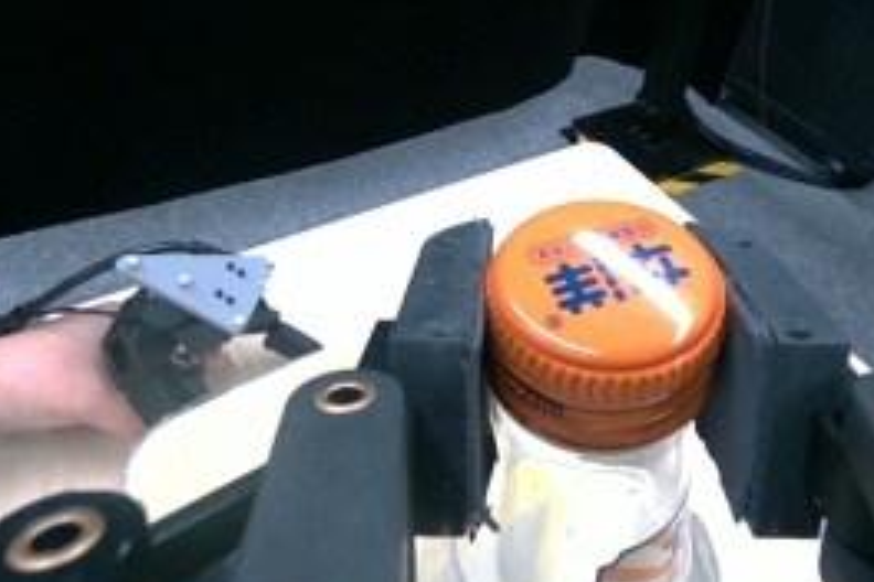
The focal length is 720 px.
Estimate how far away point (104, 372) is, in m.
0.406
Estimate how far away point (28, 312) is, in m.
0.419
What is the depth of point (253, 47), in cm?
129.4
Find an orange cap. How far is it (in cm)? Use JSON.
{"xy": [607, 286], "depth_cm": 8.3}
